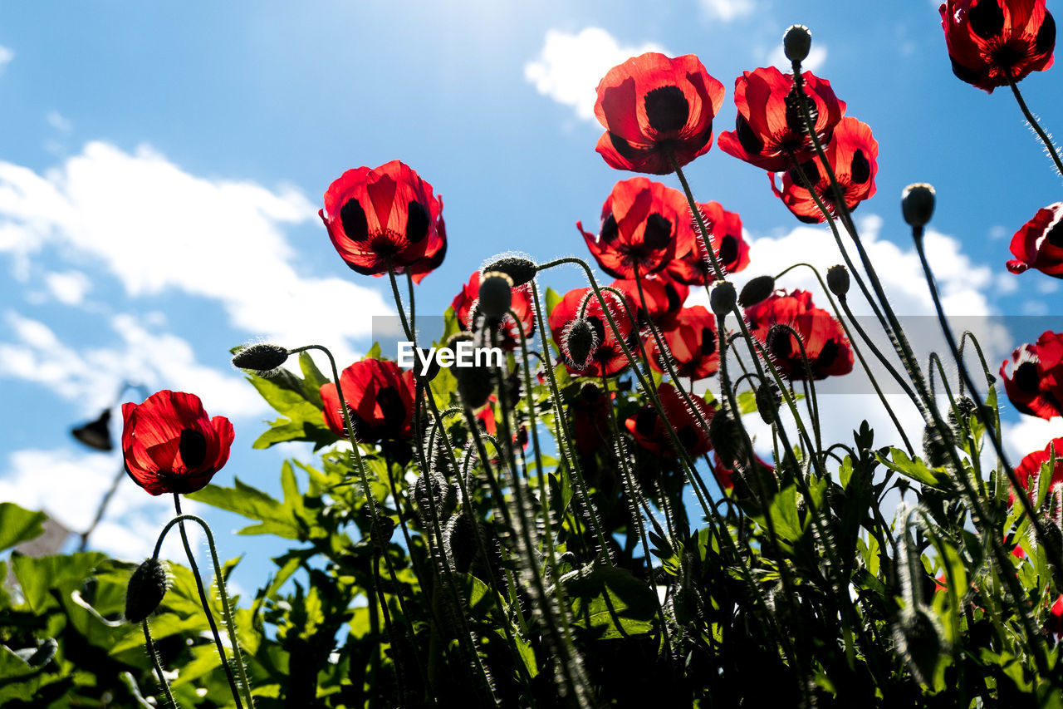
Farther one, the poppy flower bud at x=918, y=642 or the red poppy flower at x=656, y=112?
My answer is the red poppy flower.
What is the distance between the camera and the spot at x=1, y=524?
Around 59.2 cm.
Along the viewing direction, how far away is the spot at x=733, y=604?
Approximately 42.4 cm.
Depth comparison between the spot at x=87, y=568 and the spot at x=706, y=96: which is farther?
The spot at x=87, y=568 is the more distant one.
